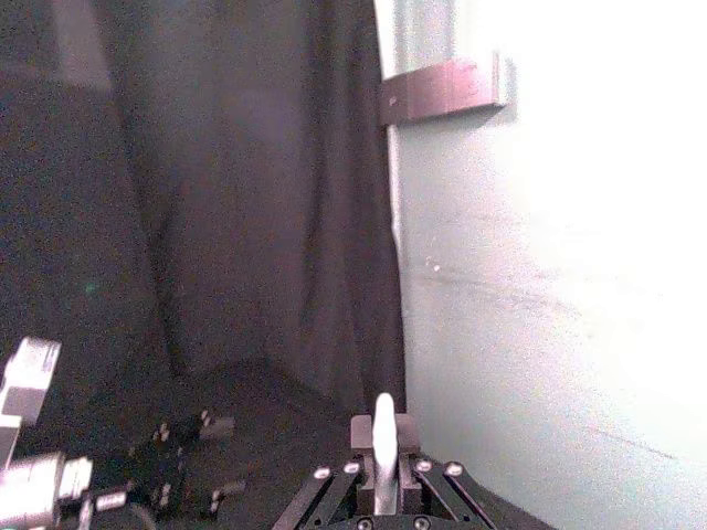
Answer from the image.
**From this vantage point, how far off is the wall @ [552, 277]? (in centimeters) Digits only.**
70.4

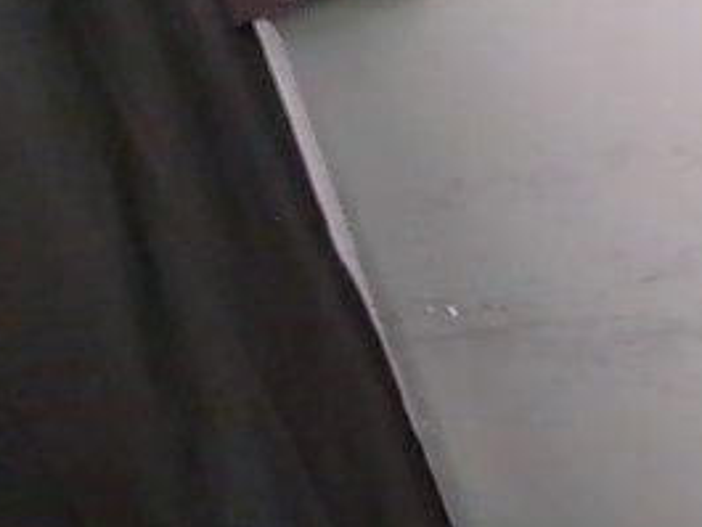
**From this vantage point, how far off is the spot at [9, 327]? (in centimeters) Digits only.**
88.1

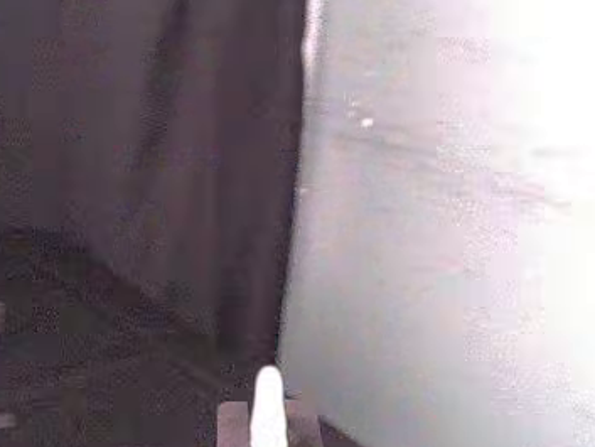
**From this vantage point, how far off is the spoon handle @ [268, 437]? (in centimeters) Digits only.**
14.4

